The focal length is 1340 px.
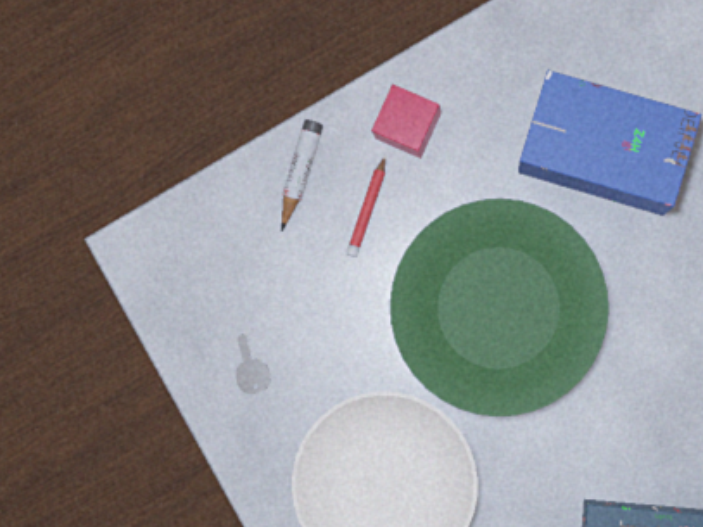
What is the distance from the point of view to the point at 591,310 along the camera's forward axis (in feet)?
3.369

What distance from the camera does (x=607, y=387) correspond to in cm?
103.7

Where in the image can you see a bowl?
(384, 484)

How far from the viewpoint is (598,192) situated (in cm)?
102.4

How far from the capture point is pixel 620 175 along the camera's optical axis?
982 millimetres

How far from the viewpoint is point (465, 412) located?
41.23 inches

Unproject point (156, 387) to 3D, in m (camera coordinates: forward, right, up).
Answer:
(1.945, -0.283, -0.180)

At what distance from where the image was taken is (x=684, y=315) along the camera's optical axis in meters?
1.035

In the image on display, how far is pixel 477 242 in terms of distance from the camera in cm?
104.9

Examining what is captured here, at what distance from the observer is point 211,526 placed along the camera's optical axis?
192.2 cm

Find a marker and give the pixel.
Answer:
(299, 168)

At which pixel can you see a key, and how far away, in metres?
[251,370], 1.065 metres

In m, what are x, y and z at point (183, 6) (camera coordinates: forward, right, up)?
(1.983, -0.246, 0.378)

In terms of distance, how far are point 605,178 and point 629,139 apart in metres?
0.034

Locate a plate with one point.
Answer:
(498, 306)
